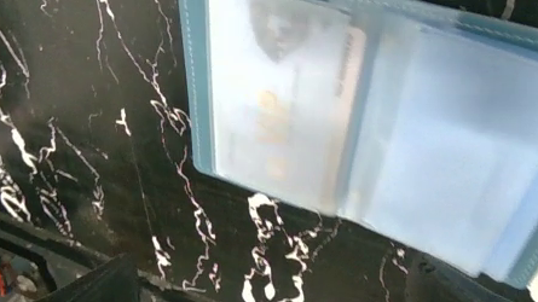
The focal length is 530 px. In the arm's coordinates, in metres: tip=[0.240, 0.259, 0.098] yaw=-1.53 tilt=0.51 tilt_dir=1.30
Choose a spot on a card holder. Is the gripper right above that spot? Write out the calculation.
Card holder: pixel (424, 118)
Where the gripper would land: (361, 131)
Offset right in the image ≈ 0.023 m
Offset up in the image ≈ 0.012 m
Image right, in the arm's axes = (cos(yaw), sin(yaw)) = (cos(-1.53), sin(-1.53)) = (0.041, -0.999)
Image up, in the arm's axes = (-sin(yaw), cos(yaw)) = (0.999, 0.041)
Move = offset right × image right + offset up × image up = 0.023 × (0.041, -0.999) + 0.012 × (0.999, 0.041) = (0.013, -0.022) m
New position = tip + move = (0.240, 0.259) + (0.013, -0.022) = (0.253, 0.237) m
Length of the move = √(0.013² + (-0.022)²) = 0.026 m
Lined up (within 0.02 m)? 0.026 ≥ 0.02, so no
